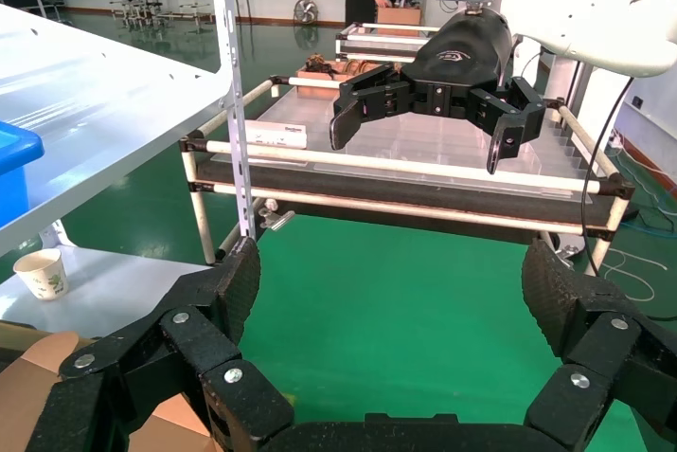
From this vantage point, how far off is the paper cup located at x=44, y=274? 763 millimetres
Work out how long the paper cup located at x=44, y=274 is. 96 millimetres
